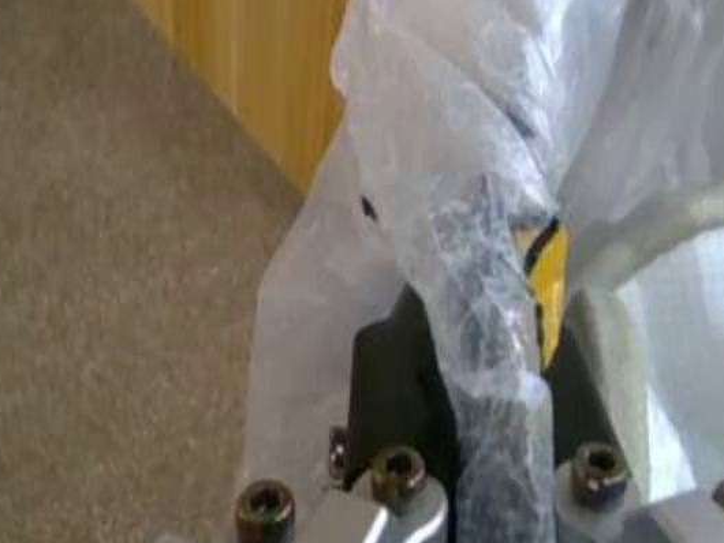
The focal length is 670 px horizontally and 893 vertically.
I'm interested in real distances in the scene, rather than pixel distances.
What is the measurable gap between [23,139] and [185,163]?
12.3cm

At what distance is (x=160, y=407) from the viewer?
1.401 ft

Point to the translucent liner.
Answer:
(477, 232)

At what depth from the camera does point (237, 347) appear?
457 mm

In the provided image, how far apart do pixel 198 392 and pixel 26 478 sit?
105mm

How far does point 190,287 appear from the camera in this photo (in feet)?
1.570

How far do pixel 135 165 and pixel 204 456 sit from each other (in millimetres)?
206

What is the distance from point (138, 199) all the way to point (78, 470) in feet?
0.569

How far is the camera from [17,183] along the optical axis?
1.666 ft

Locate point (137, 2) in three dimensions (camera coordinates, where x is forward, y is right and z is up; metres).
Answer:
(0.631, -0.207, 0.186)

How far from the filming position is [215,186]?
1.742ft

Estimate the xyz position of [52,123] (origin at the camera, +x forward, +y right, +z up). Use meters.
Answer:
(0.544, -0.246, 0.088)

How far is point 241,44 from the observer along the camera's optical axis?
52.3 cm

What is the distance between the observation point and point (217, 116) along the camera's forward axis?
1.873 ft

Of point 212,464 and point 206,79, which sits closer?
point 212,464

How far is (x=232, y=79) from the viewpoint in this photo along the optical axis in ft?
1.805
